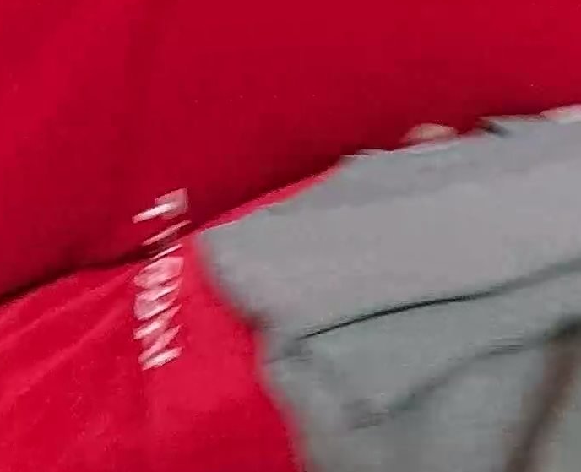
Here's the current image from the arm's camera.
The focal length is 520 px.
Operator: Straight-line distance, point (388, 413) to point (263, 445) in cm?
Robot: 5.8
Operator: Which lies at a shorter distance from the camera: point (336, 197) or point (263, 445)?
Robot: point (263, 445)
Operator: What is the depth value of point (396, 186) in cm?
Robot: 36.3
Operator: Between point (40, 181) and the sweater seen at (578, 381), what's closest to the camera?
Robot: sweater seen at (578, 381)
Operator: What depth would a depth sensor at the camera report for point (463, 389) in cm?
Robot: 18.8
